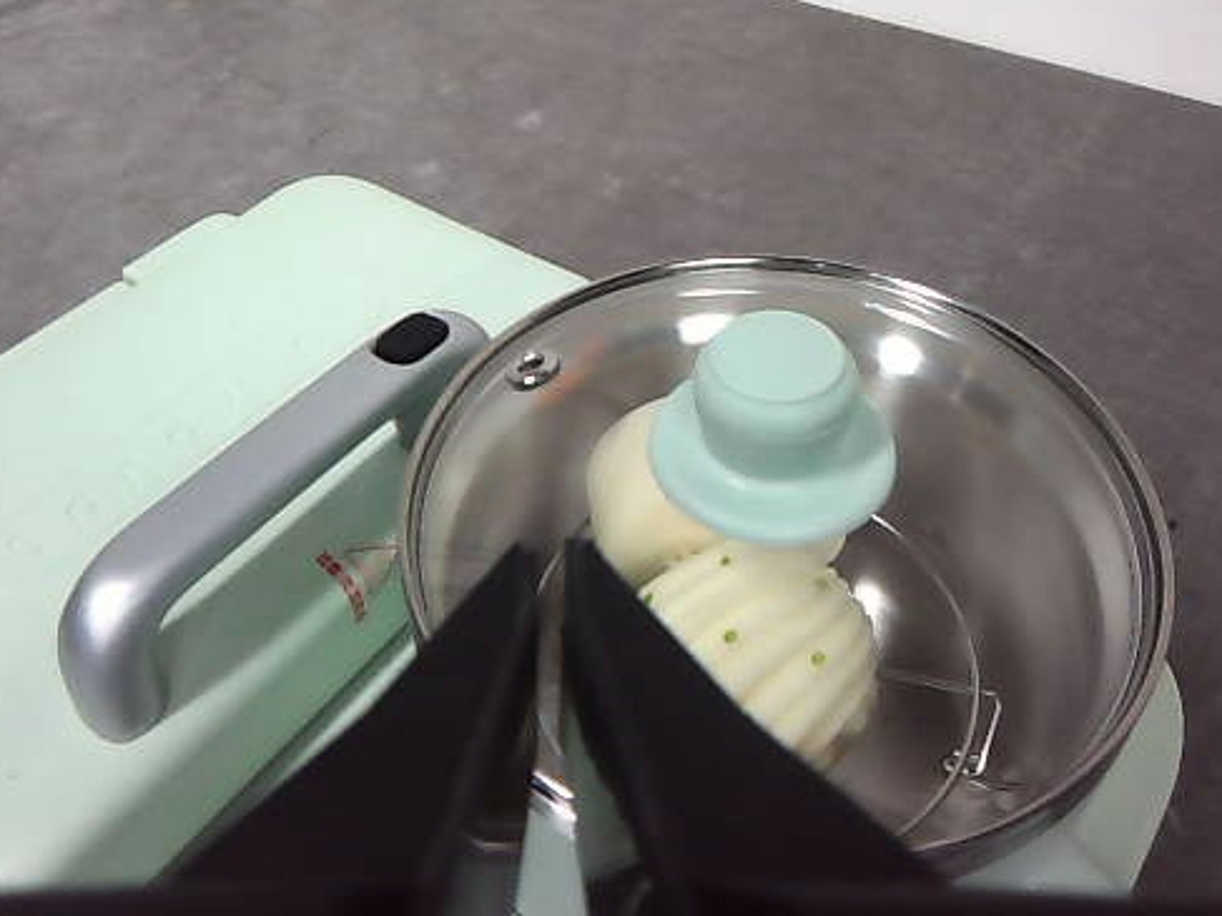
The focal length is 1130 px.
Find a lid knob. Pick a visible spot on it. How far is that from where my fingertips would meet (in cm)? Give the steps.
Where the fingertips would meet: pixel (553, 581), depth ≈ 12.3 cm
Lid knob: pixel (771, 450), depth ≈ 21.5 cm
Ahead = object depth − fingertip depth = 21.5 − 12.3 = 9.2 cm
Right of the fingertips ≈ 4.2 cm
Down from the fingertips ≈ -0.3 cm
Total distance = √(ahead² + right² + down²) = √(9.2² + 4.2² + (-0.3)²) = 10.1 cm
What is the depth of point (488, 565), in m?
0.270
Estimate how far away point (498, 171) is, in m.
0.599
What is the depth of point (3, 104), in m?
0.683
